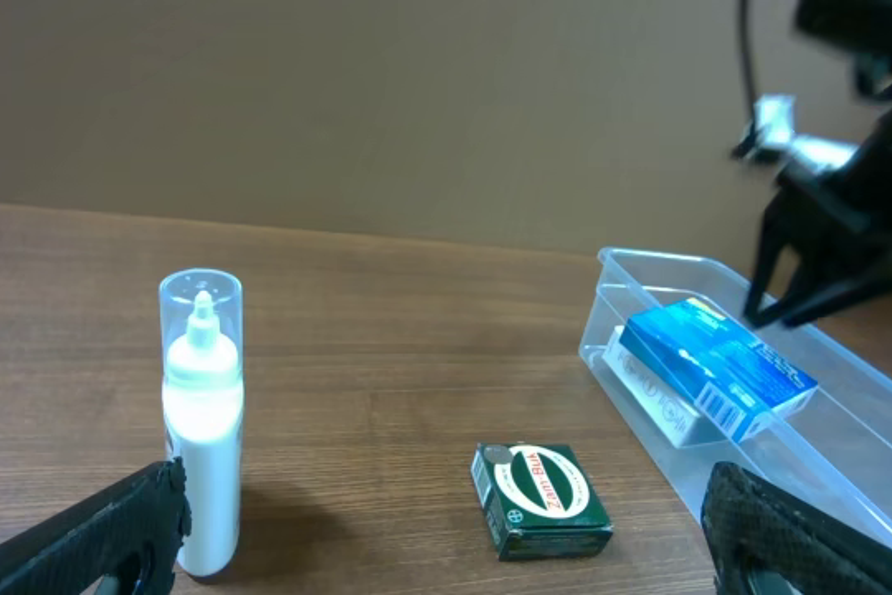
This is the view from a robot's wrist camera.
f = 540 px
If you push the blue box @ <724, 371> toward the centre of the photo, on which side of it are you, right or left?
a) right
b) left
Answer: a
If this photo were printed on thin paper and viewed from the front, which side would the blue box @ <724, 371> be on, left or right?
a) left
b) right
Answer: b
